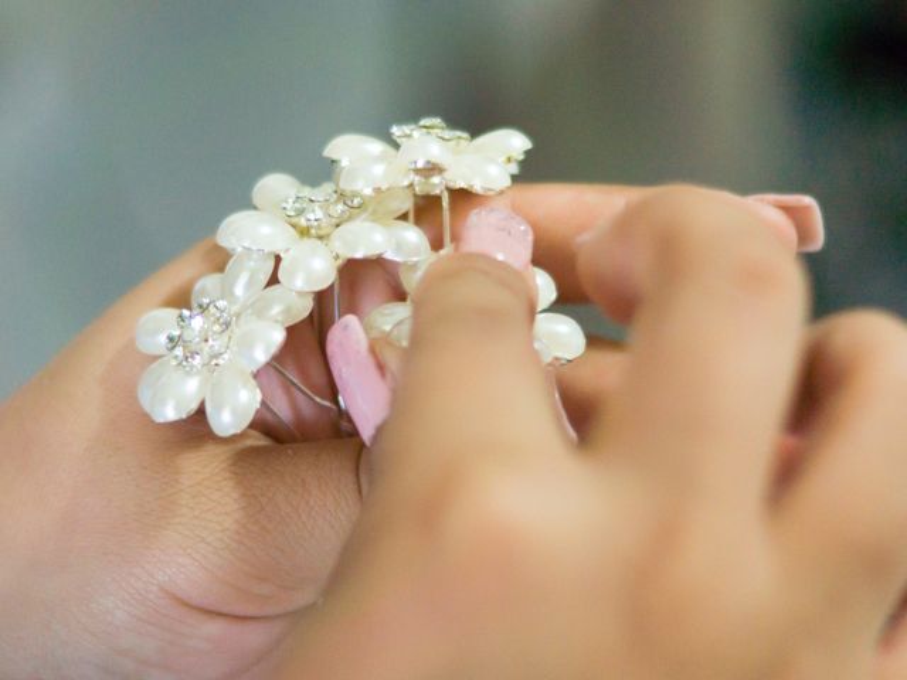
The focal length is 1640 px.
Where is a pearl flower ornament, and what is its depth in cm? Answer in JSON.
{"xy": [544, 327], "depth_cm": 22.0}
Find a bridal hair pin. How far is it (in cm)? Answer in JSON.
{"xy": [315, 262], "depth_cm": 21.8}
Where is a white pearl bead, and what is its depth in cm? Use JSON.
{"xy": [255, 233], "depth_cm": 22.0}
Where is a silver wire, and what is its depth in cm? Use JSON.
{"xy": [301, 386], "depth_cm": 22.6}
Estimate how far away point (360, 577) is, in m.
0.146
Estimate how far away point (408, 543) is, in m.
0.145
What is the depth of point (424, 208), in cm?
23.6
